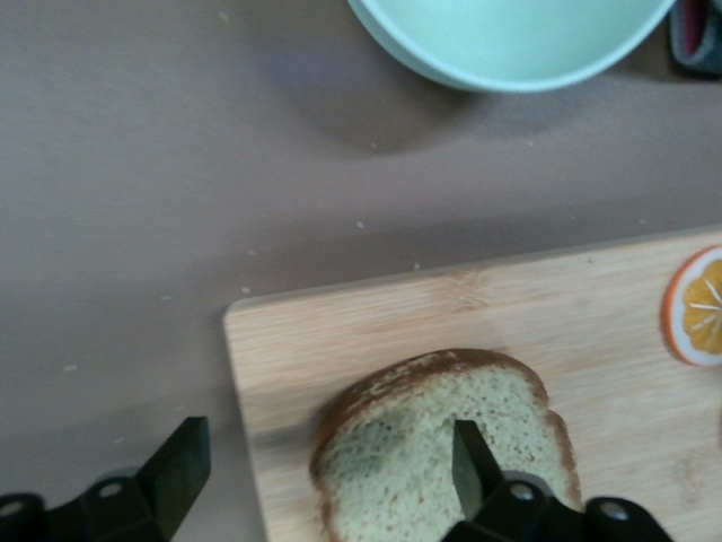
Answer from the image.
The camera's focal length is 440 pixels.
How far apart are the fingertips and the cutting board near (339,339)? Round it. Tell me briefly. The distance separating the cutting board near (339,339) from the fingertips is 4 cm.
